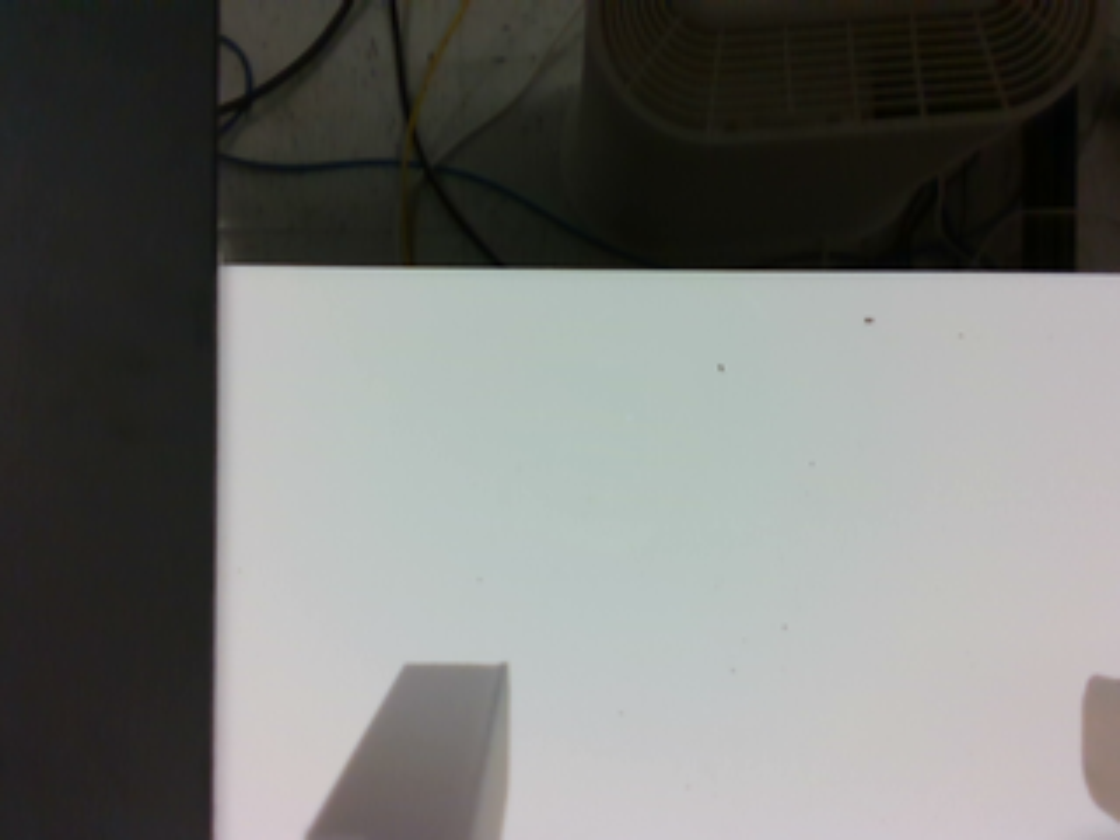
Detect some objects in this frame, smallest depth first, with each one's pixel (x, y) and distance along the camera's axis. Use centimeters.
1. beige plastic air purifier: [701, 131]; 84.6 cm
2. black cable: [456, 215]; 130.2 cm
3. black cable: [313, 50]; 130.9 cm
4. blue cable: [327, 166]; 131.7 cm
5. black cable: [925, 197]; 133.1 cm
6. black cable: [953, 232]; 133.6 cm

